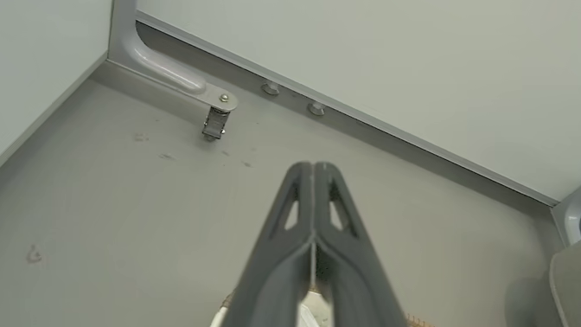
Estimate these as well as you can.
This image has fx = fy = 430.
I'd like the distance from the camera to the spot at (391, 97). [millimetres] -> 765 millimetres
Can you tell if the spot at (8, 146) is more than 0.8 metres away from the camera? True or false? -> False
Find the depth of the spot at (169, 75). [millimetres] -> 645 millimetres
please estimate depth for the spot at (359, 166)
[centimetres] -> 82 centimetres
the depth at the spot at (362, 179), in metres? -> 0.80 metres
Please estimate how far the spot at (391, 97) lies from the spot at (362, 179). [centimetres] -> 16 centimetres
